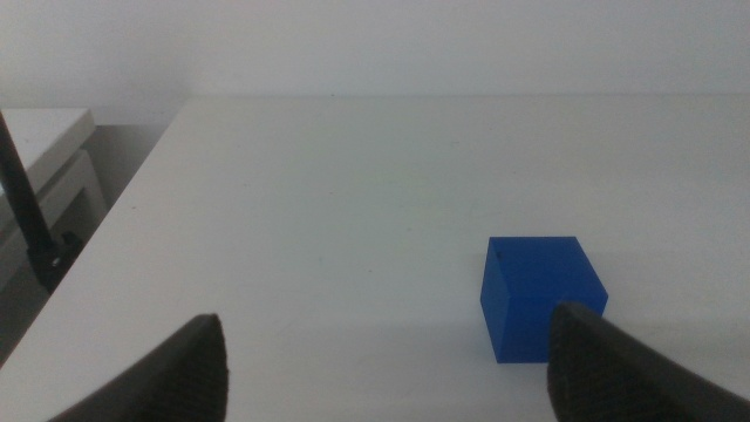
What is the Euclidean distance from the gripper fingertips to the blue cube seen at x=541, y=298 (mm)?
167 mm

